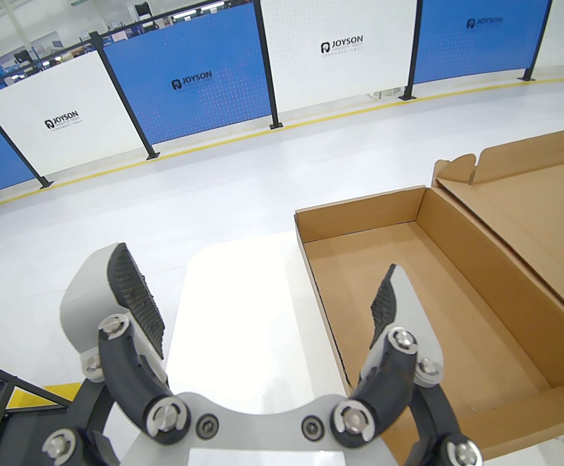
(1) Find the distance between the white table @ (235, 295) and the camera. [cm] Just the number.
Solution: 36.6
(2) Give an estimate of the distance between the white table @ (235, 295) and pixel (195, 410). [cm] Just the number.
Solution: 31.4
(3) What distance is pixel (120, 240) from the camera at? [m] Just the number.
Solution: 1.577
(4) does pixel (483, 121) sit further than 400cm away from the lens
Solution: No.
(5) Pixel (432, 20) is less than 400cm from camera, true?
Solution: Yes.
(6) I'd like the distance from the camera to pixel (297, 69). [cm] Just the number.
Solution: 238.2
